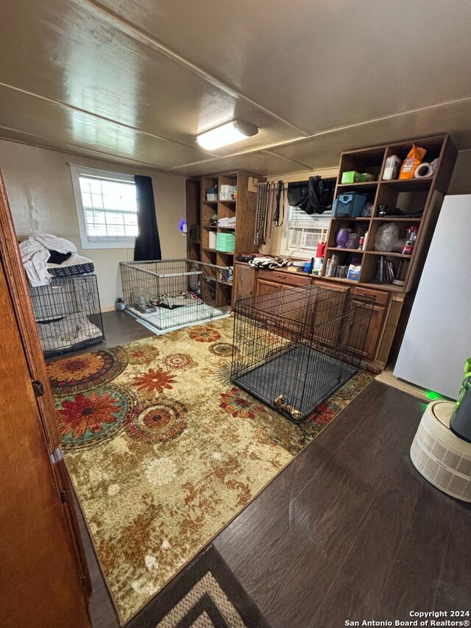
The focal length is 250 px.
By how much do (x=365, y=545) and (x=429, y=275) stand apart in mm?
2019

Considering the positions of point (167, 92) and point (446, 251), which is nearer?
point (167, 92)

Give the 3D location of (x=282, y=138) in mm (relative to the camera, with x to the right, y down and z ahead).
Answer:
(432, -1593, 2297)

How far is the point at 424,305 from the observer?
223 centimetres

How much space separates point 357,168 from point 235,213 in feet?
6.44

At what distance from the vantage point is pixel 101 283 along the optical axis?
13.1 ft

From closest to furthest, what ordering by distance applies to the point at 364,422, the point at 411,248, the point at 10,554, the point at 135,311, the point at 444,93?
1. the point at 10,554
2. the point at 444,93
3. the point at 364,422
4. the point at 411,248
5. the point at 135,311

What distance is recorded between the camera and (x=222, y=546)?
3.88ft

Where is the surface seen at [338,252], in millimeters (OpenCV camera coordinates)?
(1230, -732, 3025)

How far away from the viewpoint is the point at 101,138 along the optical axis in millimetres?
2637

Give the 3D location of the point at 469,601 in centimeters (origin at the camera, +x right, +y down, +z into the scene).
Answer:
(97, 119, 105)

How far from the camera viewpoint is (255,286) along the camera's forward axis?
3727 millimetres

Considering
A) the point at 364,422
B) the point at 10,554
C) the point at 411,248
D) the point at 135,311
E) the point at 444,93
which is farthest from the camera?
the point at 135,311

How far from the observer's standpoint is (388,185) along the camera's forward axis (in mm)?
2477

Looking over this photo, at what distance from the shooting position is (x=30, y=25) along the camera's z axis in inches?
44.7

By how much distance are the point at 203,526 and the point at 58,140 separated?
3783mm

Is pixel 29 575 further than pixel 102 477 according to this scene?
No

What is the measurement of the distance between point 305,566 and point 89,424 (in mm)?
1565

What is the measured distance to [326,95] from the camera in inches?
61.1

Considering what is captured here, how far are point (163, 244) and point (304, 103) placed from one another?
3.39m

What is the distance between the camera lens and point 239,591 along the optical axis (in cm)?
104

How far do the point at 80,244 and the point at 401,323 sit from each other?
14.2ft

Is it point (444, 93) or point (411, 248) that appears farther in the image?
point (411, 248)
